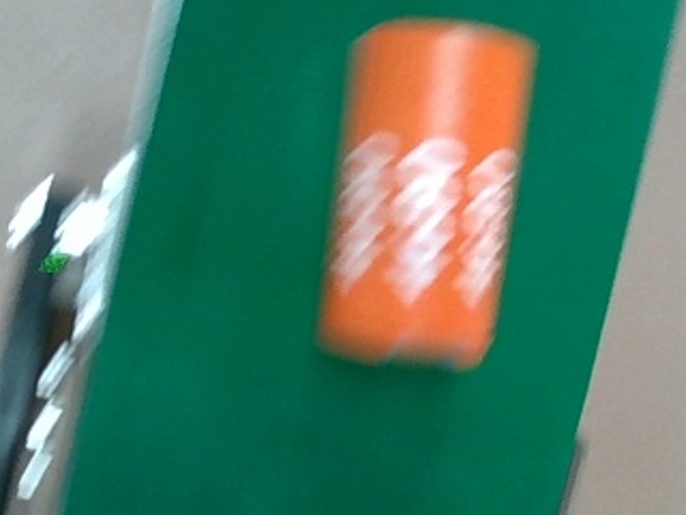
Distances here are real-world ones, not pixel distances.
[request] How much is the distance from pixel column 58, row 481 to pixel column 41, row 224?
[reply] 3.0 in
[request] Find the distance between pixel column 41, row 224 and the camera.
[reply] 9.9 in
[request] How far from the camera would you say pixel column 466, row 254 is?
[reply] 8.9 in
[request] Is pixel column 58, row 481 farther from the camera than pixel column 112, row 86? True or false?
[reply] false
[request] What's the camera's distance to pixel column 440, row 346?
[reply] 9.1 in
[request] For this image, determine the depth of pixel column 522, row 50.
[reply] 9.3 in
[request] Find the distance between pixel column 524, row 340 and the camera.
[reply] 9.8 in
